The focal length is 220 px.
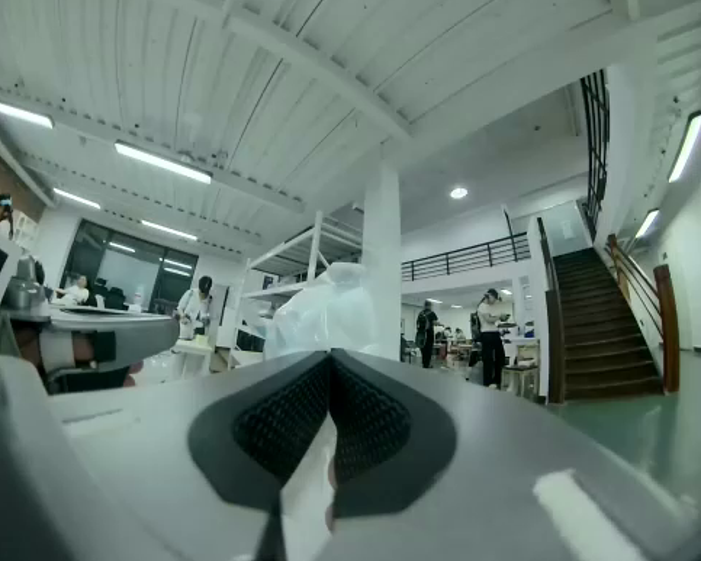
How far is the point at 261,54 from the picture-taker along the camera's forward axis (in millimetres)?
993

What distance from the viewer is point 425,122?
1505 millimetres

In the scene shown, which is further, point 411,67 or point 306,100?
point 306,100

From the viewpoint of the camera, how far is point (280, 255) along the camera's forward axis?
231.3 centimetres

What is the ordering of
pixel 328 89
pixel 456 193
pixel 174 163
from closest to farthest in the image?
pixel 328 89 < pixel 174 163 < pixel 456 193

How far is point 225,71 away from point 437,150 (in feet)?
6.20

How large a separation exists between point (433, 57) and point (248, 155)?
207.6 centimetres

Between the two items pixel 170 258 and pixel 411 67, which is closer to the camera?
pixel 411 67

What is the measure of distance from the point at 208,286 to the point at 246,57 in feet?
8.26

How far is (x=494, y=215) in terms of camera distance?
5.94m

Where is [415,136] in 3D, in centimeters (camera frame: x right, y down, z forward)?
(57.7, -119.3, 158.1)

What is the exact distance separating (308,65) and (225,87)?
839 millimetres

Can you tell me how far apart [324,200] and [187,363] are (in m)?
2.72

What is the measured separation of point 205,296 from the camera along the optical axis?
96.45 inches

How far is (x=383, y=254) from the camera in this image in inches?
65.41

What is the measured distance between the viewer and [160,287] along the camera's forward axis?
439.2 cm

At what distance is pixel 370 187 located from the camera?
1.89 metres

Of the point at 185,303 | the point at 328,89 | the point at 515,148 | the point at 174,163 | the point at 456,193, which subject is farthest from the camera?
the point at 456,193

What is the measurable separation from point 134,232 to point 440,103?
678.5 cm

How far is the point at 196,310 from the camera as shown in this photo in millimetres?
2364

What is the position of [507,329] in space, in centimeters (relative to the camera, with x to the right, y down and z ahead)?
(358.9, 122.7, 456.1)

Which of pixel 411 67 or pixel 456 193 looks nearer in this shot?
pixel 411 67

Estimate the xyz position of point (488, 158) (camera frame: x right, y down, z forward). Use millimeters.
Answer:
(3884, -3199, 4954)
